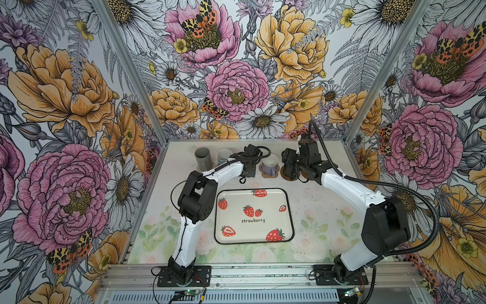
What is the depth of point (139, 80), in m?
0.960
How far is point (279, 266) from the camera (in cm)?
78.7
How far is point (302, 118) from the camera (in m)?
1.174
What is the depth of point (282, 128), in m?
1.225
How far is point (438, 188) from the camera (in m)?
0.685
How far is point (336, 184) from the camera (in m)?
0.580
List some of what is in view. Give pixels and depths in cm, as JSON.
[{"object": "scratched brown wooden round coaster", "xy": [282, 170], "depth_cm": 107.5}, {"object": "aluminium front rail", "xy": [406, 275], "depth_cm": 77.1}]
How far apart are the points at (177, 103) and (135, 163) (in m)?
0.392
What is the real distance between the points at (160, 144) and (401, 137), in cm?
131.7
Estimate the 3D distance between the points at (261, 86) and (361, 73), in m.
0.504
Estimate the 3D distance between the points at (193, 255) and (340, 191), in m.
0.530
